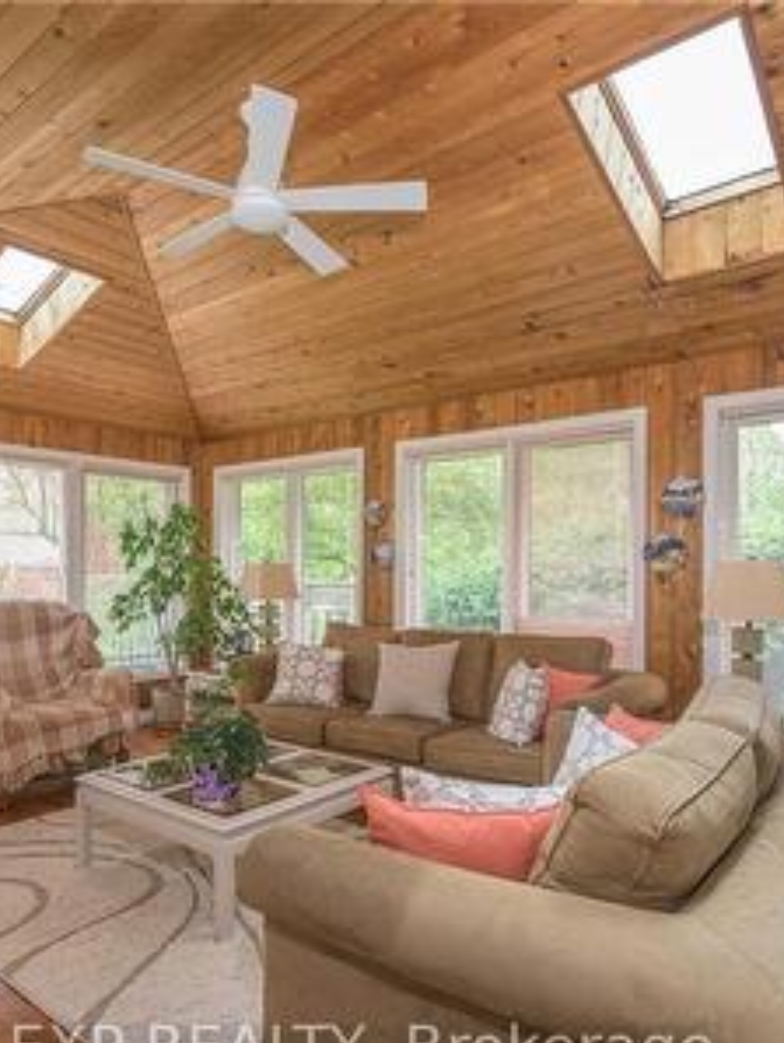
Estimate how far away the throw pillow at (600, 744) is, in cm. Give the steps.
Endpoints: (551, 784), (631, 736)
Real span ≈ 24.8 cm
Span in pixels = √((631 - 551)² + (784 - 736)²) = 93 px
Focal length ≈ 750 px
Depth = focal length × real span / span in pixels = 750 × 24.8 / 93 = 200.0 cm
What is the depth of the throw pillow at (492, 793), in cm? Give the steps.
Endpoints: (398, 785), (559, 803)
Real span ≈ 36.6 cm
Span in pixels = √((559 - 398)² + (803 - 785)²) = 162 px
Depth = focal length × real span / span in pixels = 750 × 36.6 / 162 = 169.4 cm
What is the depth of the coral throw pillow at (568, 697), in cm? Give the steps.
Endpoints: (548, 665), (548, 726)
Real span ≈ 30.8 cm
Span in pixels = 726 - 665 = 61 px
Depth = focal length × real span / span in pixels = 750 × 30.8 / 61 = 378.7 cm
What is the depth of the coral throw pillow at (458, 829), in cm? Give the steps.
Endpoints: (360, 808), (551, 829)
Real span ≈ 37.1 cm
Span in pixels = √((551 - 360)² + (829 - 808)²) = 192 px
Depth = focal length × real span / span in pixels = 750 × 37.1 / 192 = 144.9 cm
